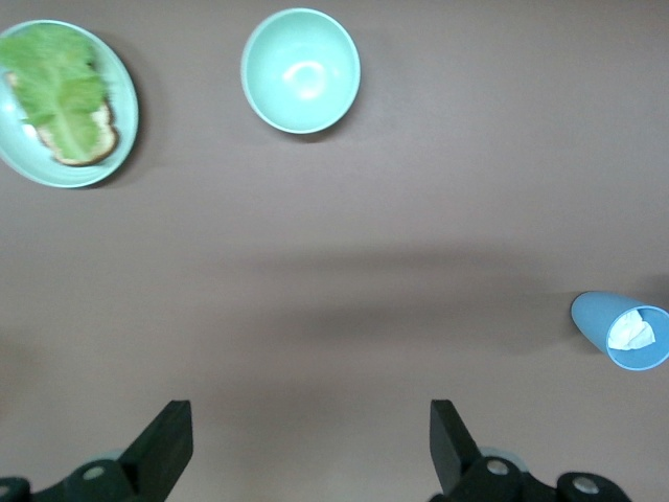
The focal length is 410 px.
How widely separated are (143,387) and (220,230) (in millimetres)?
272

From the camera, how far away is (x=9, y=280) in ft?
1.913

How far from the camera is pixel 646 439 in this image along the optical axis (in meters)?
0.590

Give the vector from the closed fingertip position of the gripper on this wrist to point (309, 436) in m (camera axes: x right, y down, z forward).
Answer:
(-0.032, 0.212, 0.447)

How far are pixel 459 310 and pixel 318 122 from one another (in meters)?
0.314

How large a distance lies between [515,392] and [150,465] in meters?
0.578

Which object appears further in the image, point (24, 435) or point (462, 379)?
point (24, 435)

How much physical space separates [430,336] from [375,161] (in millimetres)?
254

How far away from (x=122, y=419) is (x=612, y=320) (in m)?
0.689

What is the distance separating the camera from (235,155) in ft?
1.756

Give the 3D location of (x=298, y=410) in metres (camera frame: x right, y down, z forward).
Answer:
(-0.059, 0.231, 0.603)

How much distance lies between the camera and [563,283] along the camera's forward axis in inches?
21.67

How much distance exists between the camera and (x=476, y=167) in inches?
20.68

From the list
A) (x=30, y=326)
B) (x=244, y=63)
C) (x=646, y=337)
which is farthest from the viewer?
(x=30, y=326)

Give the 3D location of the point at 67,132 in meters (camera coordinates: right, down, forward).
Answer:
(-0.335, -0.153, 0.498)

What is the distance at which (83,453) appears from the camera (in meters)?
0.633

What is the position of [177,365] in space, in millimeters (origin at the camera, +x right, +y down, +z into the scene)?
(-238, 163, 597)

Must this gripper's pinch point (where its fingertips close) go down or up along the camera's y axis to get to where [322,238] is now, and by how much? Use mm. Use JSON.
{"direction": "up", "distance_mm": 85}

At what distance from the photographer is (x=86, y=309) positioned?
586 mm

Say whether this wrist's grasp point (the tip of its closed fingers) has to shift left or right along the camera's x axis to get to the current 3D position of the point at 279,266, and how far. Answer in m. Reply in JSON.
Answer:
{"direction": "left", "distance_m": 0.070}

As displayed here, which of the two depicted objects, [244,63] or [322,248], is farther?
[322,248]

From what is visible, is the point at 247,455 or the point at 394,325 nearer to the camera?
the point at 394,325

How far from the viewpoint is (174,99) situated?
0.525 m

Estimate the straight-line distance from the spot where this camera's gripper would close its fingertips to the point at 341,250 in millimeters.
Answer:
396

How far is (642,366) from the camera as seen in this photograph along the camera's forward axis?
0.482m

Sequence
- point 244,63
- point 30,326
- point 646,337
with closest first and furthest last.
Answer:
point 244,63 < point 646,337 < point 30,326

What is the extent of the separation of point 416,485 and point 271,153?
53.9cm
